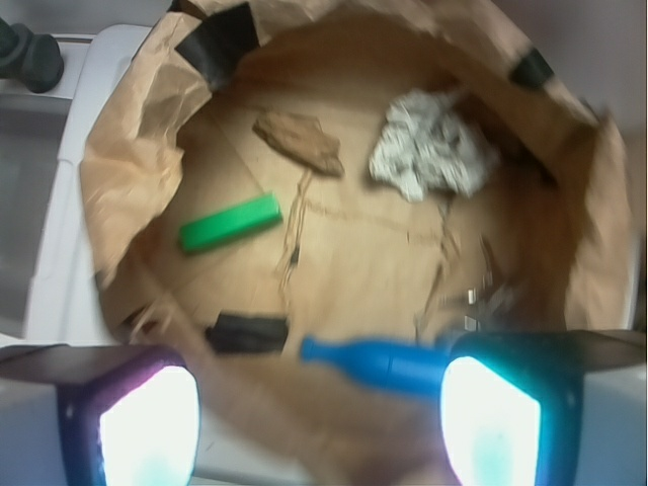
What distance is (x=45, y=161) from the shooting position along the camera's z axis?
0.24 meters

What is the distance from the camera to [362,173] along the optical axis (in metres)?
0.24

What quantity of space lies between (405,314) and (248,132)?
17.1 cm

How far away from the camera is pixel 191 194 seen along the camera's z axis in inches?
8.95

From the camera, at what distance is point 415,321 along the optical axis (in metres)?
0.24

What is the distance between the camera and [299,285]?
0.23m

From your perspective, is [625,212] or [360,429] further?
[360,429]

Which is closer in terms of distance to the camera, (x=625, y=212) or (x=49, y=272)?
(x=625, y=212)

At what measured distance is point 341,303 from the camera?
9.28 inches

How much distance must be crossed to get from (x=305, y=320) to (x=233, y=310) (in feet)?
0.16

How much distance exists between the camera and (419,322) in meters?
0.24

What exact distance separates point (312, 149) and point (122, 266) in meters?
0.16

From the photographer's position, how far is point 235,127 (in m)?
0.23

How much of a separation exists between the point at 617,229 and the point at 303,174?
178 mm

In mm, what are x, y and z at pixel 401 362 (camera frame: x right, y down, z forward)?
(59, 72, 208)

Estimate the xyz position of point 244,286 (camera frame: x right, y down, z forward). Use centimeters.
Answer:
(-4.4, 2.6, 23.0)

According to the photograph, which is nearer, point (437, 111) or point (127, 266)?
point (127, 266)

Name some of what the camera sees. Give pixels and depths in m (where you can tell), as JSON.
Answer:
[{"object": "chip", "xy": [298, 143], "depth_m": 0.230}, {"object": "glossy blue plastic bottle", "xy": [380, 359]}]
